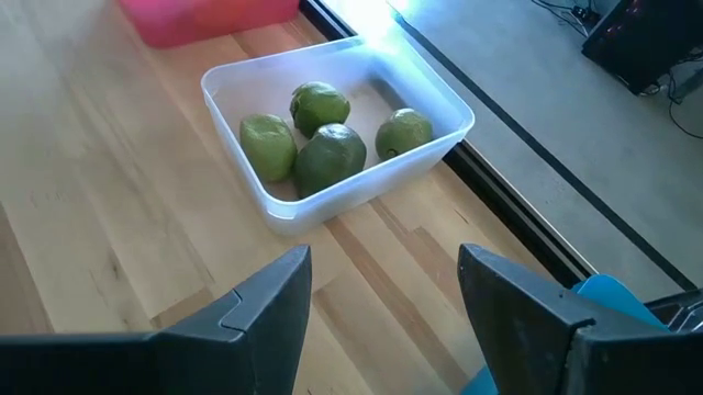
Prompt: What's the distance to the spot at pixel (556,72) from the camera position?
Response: about 83.6 inches

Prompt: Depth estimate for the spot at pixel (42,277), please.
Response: about 8.7 inches

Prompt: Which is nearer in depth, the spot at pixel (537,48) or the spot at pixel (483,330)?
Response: the spot at pixel (483,330)

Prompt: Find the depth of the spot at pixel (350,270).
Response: about 10.7 inches

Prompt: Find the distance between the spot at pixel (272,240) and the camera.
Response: about 10.6 inches

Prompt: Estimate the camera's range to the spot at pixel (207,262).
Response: about 9.8 inches

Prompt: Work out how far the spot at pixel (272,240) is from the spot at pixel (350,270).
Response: about 2.5 inches

